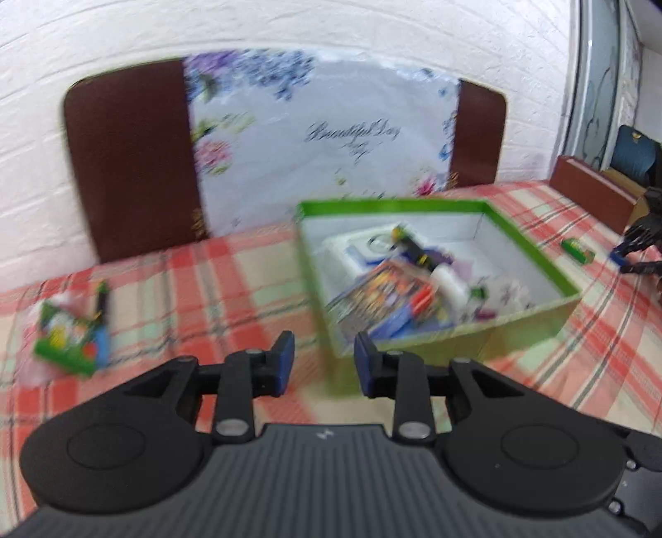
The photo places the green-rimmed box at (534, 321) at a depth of 232 mm.
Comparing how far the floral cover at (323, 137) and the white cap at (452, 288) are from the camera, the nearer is the white cap.
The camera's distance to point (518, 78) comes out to 571 mm.
